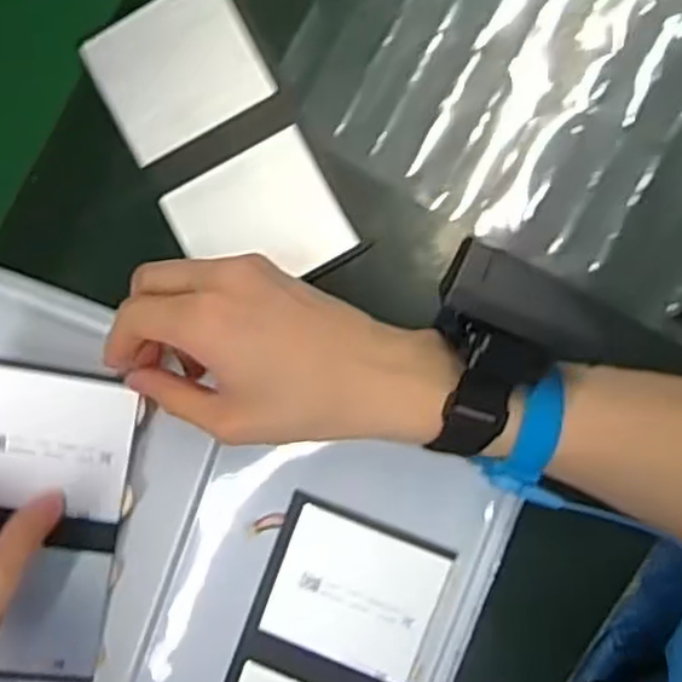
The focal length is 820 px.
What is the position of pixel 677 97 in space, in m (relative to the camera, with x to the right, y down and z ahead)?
(0.166, -0.119, 0.416)

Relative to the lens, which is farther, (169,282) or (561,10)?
(561,10)

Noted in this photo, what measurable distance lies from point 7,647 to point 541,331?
0.319 m

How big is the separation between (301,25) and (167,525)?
0.901 ft

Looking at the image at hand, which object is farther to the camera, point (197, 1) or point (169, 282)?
point (197, 1)

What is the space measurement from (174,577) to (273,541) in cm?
5.8

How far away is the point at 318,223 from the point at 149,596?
22.2 cm

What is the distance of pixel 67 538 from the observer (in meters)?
0.424

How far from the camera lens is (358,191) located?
1.450 feet

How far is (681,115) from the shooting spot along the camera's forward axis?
41.6 centimetres

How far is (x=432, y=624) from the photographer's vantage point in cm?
42.8

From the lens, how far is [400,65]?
0.440 m

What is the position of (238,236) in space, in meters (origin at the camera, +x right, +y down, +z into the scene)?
(-0.055, -0.056, 0.442)

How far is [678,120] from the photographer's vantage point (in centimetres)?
41.6

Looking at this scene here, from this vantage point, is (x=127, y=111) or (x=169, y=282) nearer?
(x=169, y=282)

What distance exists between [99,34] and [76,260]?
0.392 ft

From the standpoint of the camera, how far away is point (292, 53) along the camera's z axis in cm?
44.2

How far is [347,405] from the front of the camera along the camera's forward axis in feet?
1.173

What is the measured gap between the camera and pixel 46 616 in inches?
16.82

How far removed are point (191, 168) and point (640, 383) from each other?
257 millimetres

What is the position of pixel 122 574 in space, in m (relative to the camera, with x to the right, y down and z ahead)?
(-0.119, 0.127, 0.435)
